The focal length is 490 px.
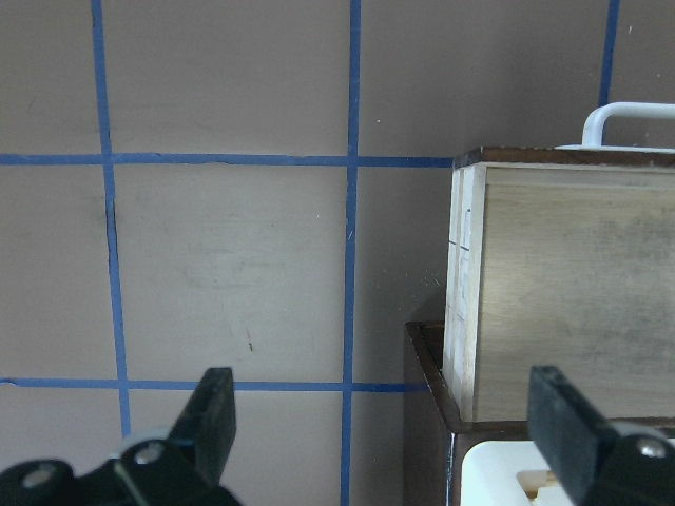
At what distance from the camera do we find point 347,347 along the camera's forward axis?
517 millimetres

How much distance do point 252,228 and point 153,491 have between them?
0.42 meters

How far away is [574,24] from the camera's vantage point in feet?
1.51

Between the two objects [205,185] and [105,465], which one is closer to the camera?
[105,465]

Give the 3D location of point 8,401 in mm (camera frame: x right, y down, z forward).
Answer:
(-362, 161, 527)

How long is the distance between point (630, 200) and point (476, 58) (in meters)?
0.20

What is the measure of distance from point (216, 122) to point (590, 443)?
44.1 cm

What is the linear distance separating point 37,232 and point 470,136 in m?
0.44

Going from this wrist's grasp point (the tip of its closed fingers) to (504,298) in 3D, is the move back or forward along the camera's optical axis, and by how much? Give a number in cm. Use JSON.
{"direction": "forward", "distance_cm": 21.9}

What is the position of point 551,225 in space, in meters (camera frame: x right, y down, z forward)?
(0.155, -0.020, 0.373)

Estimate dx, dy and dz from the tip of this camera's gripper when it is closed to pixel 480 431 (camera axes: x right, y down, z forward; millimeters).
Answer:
(73, 74, 150)

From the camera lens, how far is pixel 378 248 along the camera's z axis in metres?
0.50

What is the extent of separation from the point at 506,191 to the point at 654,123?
0.730 ft

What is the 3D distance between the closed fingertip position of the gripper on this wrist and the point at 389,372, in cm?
37.5

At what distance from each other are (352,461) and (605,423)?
47.6cm

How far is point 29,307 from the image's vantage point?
0.51m

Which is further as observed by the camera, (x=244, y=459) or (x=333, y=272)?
(x=244, y=459)

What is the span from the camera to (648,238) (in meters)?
0.37

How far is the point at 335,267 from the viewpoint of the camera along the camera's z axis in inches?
19.73

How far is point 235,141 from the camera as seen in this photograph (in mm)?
478

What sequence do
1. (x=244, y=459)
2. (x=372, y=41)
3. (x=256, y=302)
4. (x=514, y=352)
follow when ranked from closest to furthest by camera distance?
1. (x=514, y=352)
2. (x=372, y=41)
3. (x=256, y=302)
4. (x=244, y=459)

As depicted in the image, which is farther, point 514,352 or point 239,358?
point 239,358

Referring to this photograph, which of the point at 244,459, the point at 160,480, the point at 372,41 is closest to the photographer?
the point at 160,480

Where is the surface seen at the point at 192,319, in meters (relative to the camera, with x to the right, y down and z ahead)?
(-0.159, 0.071, 0.511)

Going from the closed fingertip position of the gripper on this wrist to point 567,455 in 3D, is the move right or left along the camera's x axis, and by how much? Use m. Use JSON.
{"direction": "right", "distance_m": 0.041}

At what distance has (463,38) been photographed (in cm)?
46.2

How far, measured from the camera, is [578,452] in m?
0.11
